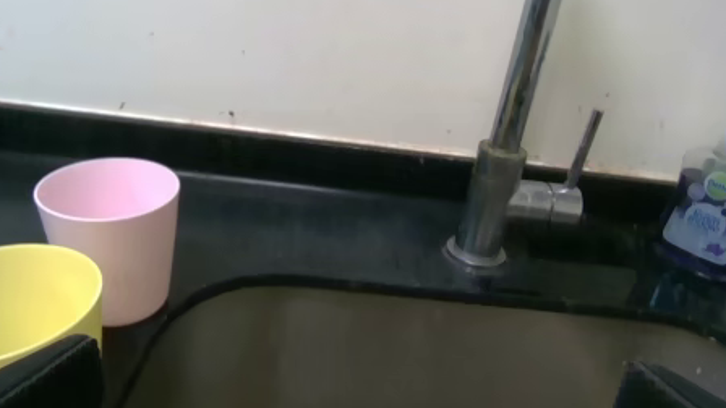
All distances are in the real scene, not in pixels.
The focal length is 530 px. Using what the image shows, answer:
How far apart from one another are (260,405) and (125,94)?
0.380m

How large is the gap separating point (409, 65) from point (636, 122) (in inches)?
9.04

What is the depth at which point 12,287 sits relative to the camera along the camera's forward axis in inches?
10.00

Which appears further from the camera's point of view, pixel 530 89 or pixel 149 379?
pixel 530 89

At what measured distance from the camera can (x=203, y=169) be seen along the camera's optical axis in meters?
0.493

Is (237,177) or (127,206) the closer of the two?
(127,206)

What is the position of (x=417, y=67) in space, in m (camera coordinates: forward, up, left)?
(0.508, 0.132, -0.052)

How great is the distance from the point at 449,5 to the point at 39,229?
0.384 metres

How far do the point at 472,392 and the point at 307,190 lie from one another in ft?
0.774

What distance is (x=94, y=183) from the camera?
1.078 ft

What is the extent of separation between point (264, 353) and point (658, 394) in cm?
25.2

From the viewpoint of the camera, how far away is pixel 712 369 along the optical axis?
0.337 metres

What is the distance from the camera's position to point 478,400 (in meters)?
0.299

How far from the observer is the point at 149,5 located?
49.3 centimetres

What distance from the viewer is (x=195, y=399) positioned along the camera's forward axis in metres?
0.279

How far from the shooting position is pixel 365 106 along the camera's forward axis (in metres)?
0.527

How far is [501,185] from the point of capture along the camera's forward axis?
413mm

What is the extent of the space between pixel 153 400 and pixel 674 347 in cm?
32.2

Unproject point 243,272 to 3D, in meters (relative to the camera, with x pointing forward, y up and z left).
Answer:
(0.362, -0.047, 0.081)

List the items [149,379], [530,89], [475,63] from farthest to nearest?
[475,63] → [530,89] → [149,379]

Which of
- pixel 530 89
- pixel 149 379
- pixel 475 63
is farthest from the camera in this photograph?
pixel 475 63

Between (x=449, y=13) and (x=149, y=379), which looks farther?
(x=449, y=13)

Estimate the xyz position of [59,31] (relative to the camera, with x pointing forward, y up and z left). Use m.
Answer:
(0.506, 0.168, 0.295)
